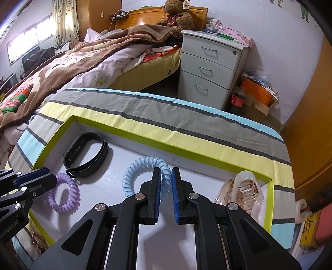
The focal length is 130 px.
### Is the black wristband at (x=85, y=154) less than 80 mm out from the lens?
No.

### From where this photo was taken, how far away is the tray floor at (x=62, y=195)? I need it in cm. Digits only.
10.8

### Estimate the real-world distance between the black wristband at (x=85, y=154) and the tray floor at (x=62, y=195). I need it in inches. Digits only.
2.6

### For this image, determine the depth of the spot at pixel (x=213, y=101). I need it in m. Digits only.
0.832

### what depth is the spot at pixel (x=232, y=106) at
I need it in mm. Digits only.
831

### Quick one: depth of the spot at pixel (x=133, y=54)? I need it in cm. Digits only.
58.2

